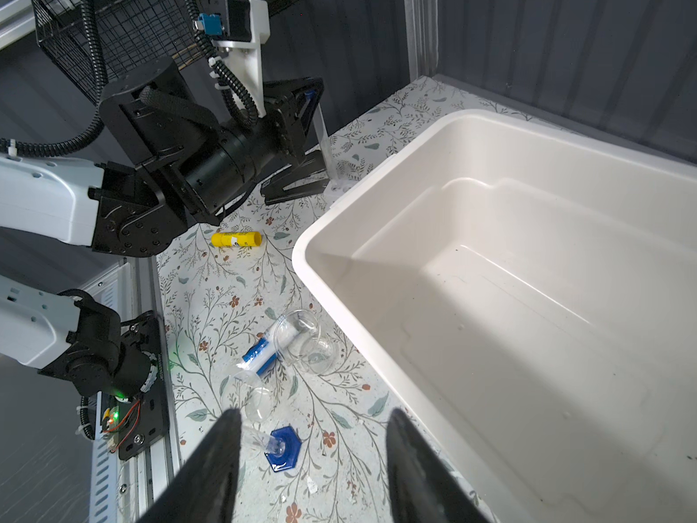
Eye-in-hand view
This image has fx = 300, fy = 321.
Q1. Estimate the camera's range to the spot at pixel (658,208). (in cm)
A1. 23.8 cm.

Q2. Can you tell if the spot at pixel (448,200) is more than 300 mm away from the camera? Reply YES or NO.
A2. YES.

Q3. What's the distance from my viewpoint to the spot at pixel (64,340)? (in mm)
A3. 302 mm.

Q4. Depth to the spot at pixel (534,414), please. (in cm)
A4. 30.8 cm.

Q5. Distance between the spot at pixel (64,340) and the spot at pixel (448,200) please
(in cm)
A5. 46.8 cm.

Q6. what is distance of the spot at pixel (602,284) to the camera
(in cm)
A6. 30.6 cm.

